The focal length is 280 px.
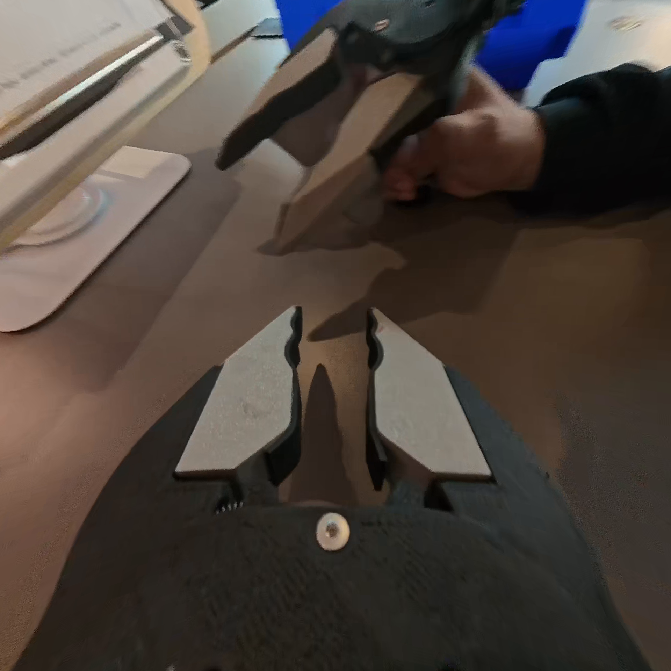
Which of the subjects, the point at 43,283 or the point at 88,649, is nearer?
the point at 88,649

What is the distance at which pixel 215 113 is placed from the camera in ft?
1.14

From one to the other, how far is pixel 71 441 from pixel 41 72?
21.5cm

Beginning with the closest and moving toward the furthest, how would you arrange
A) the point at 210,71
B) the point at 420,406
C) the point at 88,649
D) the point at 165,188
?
the point at 88,649
the point at 420,406
the point at 165,188
the point at 210,71

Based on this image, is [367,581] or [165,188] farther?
[165,188]

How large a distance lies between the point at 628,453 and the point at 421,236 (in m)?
0.18

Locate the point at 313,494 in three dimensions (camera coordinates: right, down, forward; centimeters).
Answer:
(-1.2, 8.3, 14.7)

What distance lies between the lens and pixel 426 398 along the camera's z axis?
82mm

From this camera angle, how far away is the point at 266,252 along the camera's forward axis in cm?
23.1

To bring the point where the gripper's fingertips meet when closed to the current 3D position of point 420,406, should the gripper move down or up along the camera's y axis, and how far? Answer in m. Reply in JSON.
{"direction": "down", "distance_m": 0.035}

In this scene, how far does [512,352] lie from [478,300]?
0.04 m

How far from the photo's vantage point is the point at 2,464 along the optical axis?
6.55 inches

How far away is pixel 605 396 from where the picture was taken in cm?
15.9

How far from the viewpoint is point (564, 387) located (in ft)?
0.53

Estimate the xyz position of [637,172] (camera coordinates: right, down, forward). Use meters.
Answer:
(0.208, -0.113, 0.194)

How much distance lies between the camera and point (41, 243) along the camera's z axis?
0.24m

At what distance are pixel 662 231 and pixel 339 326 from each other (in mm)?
250

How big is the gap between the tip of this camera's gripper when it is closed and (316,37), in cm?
15.8

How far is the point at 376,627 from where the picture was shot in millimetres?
40

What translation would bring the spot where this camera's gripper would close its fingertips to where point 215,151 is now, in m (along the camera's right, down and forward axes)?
(-0.132, -0.186, 0.156)

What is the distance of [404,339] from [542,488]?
59 mm

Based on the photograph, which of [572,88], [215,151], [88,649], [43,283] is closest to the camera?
[88,649]

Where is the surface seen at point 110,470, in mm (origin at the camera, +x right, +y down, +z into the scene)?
(-128, 77, 161)

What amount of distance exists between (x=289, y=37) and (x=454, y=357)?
0.37 m

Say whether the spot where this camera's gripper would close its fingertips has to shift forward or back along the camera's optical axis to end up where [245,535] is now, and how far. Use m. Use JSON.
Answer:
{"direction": "back", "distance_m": 0.103}

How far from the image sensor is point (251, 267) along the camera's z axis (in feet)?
0.74

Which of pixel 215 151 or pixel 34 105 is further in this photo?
pixel 215 151
